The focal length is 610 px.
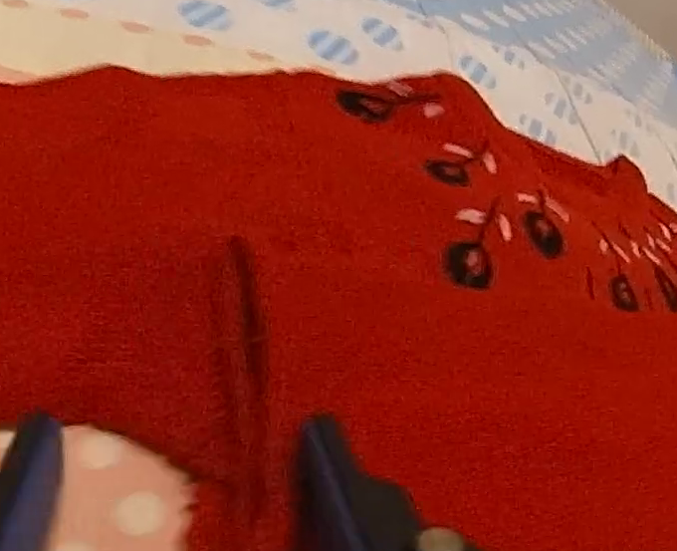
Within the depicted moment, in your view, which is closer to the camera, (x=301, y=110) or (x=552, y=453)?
(x=552, y=453)

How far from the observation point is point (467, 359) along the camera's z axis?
7.48 inches

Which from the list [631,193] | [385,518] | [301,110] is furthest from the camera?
[631,193]

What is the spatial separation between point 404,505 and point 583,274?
193 mm

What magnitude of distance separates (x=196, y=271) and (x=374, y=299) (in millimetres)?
56

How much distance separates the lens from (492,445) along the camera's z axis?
169 millimetres

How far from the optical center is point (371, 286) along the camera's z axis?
0.196m

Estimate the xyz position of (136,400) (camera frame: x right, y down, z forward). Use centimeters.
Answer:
(-4.8, 3.1, 14.0)

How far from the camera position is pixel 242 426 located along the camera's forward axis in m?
0.143

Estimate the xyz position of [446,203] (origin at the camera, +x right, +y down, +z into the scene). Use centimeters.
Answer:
(4.6, -2.9, 25.0)

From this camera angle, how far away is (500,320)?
21.0 cm

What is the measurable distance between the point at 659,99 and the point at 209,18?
55.1cm

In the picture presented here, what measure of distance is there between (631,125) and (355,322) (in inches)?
16.32

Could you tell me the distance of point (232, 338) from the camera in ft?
0.529

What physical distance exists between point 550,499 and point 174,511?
0.106 meters

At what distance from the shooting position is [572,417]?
190 mm

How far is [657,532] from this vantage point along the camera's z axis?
171 millimetres

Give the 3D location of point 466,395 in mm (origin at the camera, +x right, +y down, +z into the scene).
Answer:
(40, 35, 179)

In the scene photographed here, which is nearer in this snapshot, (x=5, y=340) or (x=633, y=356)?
(x=5, y=340)

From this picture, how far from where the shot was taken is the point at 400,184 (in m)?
0.248

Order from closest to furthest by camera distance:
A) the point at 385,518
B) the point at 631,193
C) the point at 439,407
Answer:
the point at 385,518 → the point at 439,407 → the point at 631,193

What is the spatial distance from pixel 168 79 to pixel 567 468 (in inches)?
8.43

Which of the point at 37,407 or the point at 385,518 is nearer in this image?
the point at 385,518
